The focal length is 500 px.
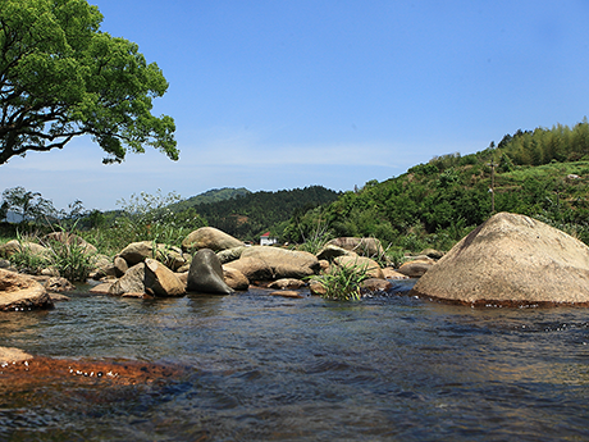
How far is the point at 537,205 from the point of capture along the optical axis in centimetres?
3091

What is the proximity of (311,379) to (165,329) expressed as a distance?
2.53m

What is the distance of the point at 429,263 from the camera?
15084 mm

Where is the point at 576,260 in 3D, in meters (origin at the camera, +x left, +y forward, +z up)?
(-4.56, 8.31, -0.63)

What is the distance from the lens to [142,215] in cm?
1572

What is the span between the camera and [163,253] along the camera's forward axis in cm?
1130

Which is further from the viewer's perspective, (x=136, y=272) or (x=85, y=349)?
(x=136, y=272)

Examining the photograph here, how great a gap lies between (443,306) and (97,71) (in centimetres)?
2089

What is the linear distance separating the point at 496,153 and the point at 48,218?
50.2 meters

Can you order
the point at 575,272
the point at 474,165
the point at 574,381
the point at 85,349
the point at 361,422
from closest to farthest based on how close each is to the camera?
the point at 361,422, the point at 574,381, the point at 85,349, the point at 575,272, the point at 474,165

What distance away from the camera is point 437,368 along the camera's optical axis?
4.03 metres

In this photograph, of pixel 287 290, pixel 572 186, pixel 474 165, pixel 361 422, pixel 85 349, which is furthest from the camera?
pixel 474 165

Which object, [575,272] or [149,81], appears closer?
[575,272]

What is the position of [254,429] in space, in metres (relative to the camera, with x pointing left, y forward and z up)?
(0.22, 2.78, -1.13)

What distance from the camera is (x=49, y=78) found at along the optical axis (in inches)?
806

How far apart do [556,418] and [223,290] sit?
7.05 metres

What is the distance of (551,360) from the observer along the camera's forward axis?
430 centimetres

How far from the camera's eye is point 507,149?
56107 mm

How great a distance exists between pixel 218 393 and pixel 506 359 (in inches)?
97.3

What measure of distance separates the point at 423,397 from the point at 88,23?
2465 centimetres

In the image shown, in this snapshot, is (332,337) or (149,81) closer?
(332,337)

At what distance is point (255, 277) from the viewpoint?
11605mm

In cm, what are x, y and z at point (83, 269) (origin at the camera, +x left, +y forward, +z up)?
(460, 1080, -106)
